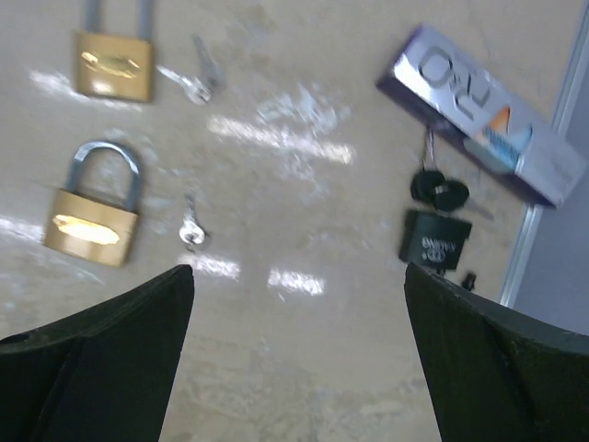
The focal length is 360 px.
<question>How much left-right adjustment before the fingers are lined up with the black padlock?</question>
<answer>The lateral shift required before the jaws line up with the black padlock is 117 millimetres right.</answer>
<question>The black padlock: still ahead of the fingertips after they advance 200 millimetres in the direction they face? Yes or no?</question>
<answer>no</answer>
